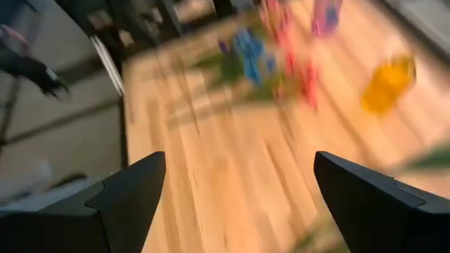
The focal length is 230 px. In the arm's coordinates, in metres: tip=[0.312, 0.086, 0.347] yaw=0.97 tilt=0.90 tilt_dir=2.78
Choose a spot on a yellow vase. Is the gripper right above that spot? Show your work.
Yellow vase: pixel (392, 81)
Spot straight below the gripper: (285, 225)
Gap right in the picture ~ 0.210 m
Gap up in the picture ~ 0.215 m
Picture right, in the arm's axes = (cos(yaw), sin(yaw)) = (cos(0.97), sin(0.97)) = (0.565, 0.825)
Picture up, in the arm's axes = (-sin(yaw), cos(yaw)) = (-0.825, 0.565)
Move = gap right * picture right + gap up * picture up = 0.210 * (0.565, 0.825) + 0.215 * (-0.825, 0.565) = (-0.059, 0.295) m
Goal = tip + move = (0.312, 0.086) + (-0.059, 0.295) = (0.253, 0.381) m
Length of the move = sqrt((-0.059)**2 + 0.295**2) = 0.301 m
Lined up (within 0.02 m)? 0.301 >= 0.02, so no
